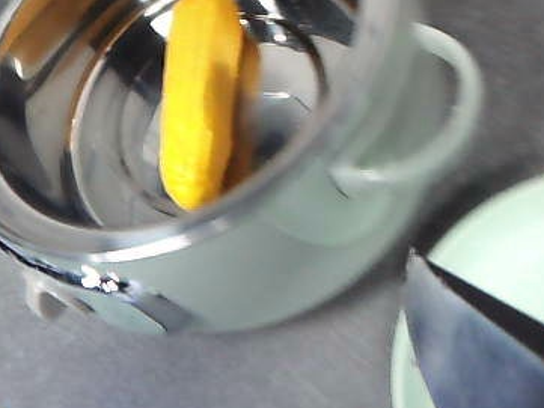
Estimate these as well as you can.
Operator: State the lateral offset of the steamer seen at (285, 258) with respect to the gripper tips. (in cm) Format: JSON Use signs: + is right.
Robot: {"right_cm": 4.1}
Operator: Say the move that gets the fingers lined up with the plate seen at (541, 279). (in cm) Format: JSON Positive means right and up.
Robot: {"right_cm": 16.7, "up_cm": -10.7}
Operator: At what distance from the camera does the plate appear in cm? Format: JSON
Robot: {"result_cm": 32.4}
